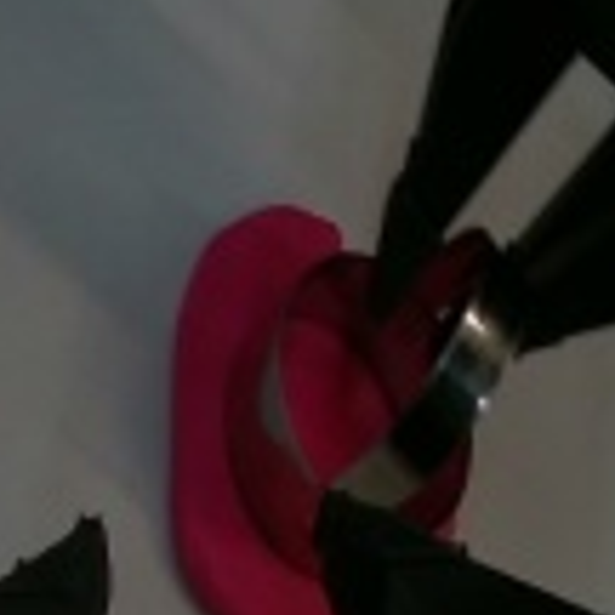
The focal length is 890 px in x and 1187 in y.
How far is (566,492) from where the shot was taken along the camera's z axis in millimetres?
306

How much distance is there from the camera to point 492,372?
7.29 inches

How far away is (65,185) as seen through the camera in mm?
228

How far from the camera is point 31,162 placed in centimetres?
22.4

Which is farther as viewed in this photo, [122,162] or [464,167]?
[122,162]

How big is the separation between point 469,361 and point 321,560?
5.1 cm

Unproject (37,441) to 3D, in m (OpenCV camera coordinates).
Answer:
(-0.064, 0.024, 0.203)

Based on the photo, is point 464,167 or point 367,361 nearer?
point 464,167

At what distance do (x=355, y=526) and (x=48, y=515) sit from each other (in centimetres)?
9.7

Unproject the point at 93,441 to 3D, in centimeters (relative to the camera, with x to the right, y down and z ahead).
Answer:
(-5.2, 2.4, 21.1)

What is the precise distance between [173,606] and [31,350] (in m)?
0.058

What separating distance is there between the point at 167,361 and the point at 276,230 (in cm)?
4.6

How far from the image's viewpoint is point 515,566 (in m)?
0.282

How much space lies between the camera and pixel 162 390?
0.742ft

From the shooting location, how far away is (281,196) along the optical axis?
269 millimetres

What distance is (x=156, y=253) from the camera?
23.7 cm

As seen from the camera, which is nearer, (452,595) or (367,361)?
(452,595)

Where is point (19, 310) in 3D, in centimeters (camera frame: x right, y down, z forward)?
(-7.0, 0.0, 21.0)

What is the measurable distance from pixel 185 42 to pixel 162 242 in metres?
0.052

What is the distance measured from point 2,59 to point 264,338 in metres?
0.088

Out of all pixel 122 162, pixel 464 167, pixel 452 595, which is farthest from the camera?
pixel 122 162

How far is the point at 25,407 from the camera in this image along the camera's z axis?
204 millimetres

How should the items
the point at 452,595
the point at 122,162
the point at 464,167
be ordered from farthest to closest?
the point at 122,162 > the point at 464,167 > the point at 452,595
